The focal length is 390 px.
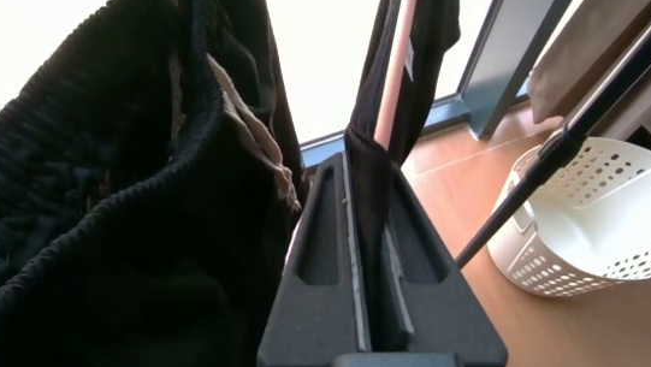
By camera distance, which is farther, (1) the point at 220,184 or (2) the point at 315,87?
(2) the point at 315,87

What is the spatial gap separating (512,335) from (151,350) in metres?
1.101

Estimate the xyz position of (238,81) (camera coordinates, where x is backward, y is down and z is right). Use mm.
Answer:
(-260, -68, -58)

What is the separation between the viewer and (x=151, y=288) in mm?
176

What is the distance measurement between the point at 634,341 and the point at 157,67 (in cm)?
131.8

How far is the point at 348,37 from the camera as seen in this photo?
1110mm

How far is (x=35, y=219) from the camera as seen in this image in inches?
6.39

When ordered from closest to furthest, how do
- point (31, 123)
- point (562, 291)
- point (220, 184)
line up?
point (31, 123)
point (220, 184)
point (562, 291)

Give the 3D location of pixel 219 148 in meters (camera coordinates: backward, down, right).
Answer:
(-0.216, -0.019, -0.058)

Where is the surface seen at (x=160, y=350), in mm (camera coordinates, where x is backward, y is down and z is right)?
(-179, 77, -76)

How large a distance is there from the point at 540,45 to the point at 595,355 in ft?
2.737

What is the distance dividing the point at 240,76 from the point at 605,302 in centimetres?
124.1

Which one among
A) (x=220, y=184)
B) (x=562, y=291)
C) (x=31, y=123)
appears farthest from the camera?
(x=562, y=291)

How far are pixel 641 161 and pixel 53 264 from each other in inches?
47.94

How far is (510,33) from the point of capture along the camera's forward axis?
3.523ft

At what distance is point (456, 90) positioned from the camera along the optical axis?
1397 millimetres

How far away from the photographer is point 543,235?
1138mm

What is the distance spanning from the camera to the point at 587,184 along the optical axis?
1.088m

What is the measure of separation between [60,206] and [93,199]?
15 millimetres

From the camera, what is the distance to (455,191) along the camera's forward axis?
1273 mm

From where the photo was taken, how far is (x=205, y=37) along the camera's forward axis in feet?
0.682

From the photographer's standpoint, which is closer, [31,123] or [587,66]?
[31,123]

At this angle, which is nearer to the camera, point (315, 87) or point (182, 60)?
point (182, 60)
